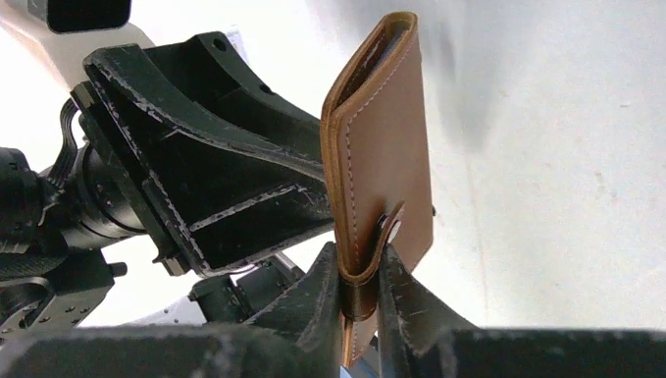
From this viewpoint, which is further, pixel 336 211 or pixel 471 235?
pixel 471 235

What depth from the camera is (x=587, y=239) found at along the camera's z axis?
0.16 m

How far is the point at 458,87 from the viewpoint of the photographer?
19.2cm

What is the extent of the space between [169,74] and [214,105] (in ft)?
0.08

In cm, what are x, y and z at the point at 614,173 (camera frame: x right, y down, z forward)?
(10.0, -0.6, 14.2)

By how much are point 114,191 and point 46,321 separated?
0.12 m

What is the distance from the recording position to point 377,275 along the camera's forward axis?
120 mm

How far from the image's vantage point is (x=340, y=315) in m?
0.08

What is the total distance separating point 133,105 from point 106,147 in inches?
0.84

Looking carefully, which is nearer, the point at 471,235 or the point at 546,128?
the point at 546,128

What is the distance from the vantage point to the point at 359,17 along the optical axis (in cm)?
23.6

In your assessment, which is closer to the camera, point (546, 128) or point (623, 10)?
point (623, 10)

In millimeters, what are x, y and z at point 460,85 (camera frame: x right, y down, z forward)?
(58, -47, 190)

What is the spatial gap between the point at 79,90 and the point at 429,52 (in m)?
0.15

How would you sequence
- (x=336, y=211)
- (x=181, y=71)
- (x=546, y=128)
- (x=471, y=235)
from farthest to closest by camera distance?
1. (x=471, y=235)
2. (x=181, y=71)
3. (x=546, y=128)
4. (x=336, y=211)

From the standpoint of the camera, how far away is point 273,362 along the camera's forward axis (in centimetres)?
3.5

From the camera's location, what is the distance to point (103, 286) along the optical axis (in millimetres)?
266

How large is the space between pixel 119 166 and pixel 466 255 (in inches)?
7.15

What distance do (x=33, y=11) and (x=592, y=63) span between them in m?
0.22

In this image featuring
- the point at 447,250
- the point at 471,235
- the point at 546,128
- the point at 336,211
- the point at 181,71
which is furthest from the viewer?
the point at 447,250

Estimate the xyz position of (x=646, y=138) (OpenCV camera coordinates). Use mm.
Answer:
(101, -16, 128)

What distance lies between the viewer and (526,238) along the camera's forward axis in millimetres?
192

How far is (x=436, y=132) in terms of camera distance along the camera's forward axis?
21.8 cm
